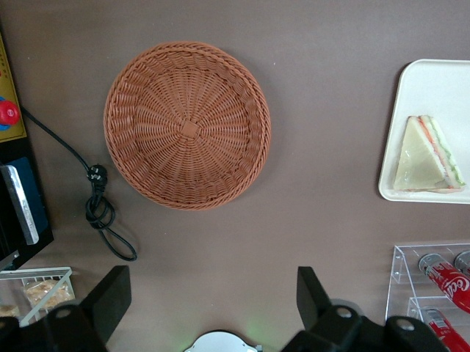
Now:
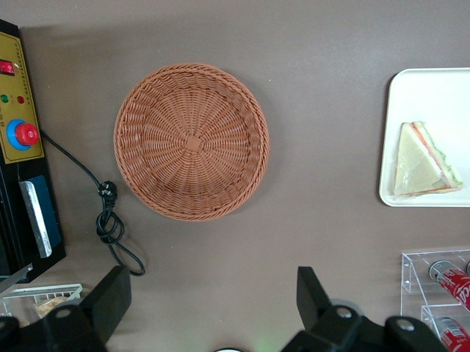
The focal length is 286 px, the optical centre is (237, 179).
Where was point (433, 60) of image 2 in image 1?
[448, 50]
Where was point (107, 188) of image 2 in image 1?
[97, 173]
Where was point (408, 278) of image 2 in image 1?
[398, 269]
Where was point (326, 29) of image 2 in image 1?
[338, 10]
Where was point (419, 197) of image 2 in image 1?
[418, 193]
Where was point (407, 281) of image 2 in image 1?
[397, 272]
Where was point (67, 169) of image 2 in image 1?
[53, 150]
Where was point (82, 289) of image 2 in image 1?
[72, 272]
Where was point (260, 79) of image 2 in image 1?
[264, 62]
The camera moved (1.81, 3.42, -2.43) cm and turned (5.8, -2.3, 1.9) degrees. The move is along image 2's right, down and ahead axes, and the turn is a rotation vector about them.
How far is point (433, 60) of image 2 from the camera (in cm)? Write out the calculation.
Same point in image 1: (448, 50)
Lens distortion: small
Corrected for the turn = (448, 50) rotated by (-5.8, 2.3, -1.9) degrees = (453, 73)
Shift in x = 453 - 433 = 20 px
Pixels from centre = 453 - 237 = 216 px
Depth = (focal length · move right - pixels from centre · move ahead) / shift = (286 · 1.81 - 216 · (-2.43)) / 20 = (517.66 - (-524.88)) / 20 = 1042.54 / 20 = 52.1 cm
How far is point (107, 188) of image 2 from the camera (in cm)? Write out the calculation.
Same point in image 1: (97, 173)
Lens distortion: small
Corrected for the turn = (97, 173) rotated by (-5.8, 2.3, -1.9) degrees = (111, 206)
Shift in y = 206 - 188 = 18 px
Pixels from centre = 206 - 179 = 27 px
Depth = (focal length · move down - pixels from centre · move ahead) / shift = (286 · 3.42 - 27 · (-2.43)) / 18 = (978.12 - (-65.61)) / 18 = 1043.73 / 18 = 58.0 cm
